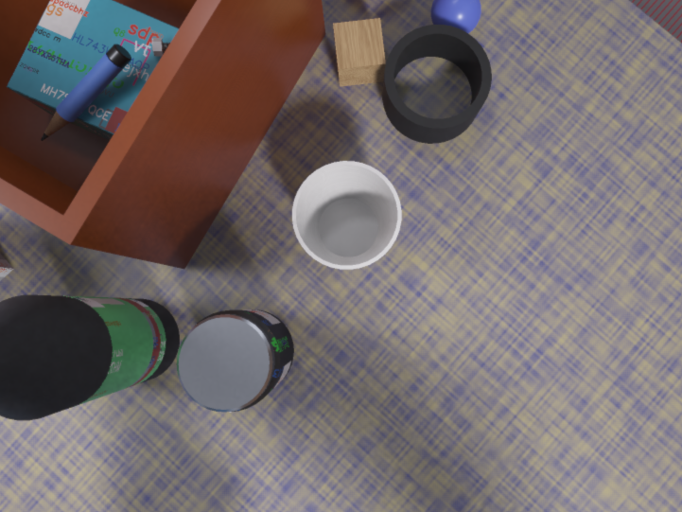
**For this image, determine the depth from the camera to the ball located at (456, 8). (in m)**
0.522

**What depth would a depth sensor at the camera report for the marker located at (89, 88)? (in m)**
0.470

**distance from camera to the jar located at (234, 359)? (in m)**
0.424

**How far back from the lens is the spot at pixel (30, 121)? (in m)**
0.567

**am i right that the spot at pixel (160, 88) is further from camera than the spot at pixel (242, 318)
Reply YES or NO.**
NO

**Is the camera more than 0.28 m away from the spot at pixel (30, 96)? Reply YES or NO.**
YES

